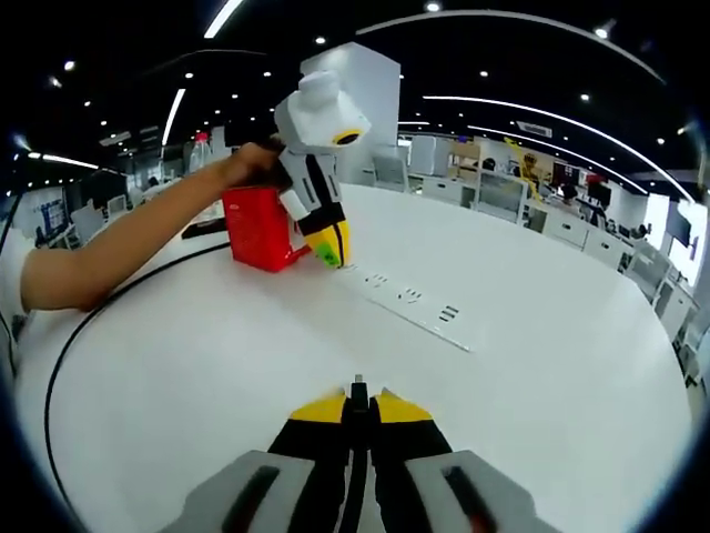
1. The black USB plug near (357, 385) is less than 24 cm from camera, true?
Yep.
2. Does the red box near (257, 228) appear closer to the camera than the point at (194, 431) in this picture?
Nope.
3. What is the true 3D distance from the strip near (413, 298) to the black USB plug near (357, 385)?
Approximately 12.5 cm.
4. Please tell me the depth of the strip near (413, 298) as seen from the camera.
Approximately 22.3 cm.
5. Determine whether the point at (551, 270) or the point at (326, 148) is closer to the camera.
The point at (326, 148).
